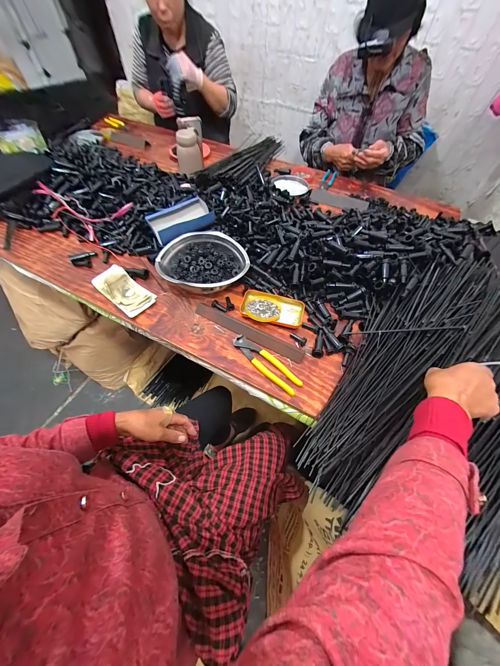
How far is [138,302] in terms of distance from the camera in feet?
1.897

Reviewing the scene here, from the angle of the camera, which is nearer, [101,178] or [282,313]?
[282,313]

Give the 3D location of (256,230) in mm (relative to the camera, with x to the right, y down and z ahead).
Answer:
(17, -284, 671)

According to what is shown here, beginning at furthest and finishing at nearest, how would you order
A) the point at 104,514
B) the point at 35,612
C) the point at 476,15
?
the point at 476,15, the point at 104,514, the point at 35,612

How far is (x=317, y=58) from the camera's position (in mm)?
1490

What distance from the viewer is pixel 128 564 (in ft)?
0.613

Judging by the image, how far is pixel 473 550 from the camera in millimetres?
359

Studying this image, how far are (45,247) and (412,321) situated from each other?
3.225 feet

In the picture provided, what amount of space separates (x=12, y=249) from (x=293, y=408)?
2.892ft

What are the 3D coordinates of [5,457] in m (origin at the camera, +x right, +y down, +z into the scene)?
(-0.228, 0.116, 0.225)

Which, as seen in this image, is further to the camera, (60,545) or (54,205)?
(54,205)

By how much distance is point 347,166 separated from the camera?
1.022 metres

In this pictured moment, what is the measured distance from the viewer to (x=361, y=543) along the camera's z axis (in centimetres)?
21.1

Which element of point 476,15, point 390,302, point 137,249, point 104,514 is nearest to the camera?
point 104,514

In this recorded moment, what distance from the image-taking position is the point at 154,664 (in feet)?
0.475

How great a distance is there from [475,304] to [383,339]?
0.653 feet

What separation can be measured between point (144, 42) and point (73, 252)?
1205 millimetres

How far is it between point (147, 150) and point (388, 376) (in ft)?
4.185

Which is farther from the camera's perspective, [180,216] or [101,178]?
[101,178]

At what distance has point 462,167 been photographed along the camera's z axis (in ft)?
4.990

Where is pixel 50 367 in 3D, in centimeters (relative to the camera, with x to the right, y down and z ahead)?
(-111.4, 19.5, 134.8)

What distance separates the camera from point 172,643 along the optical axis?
160 millimetres

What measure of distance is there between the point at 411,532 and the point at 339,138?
1426 millimetres
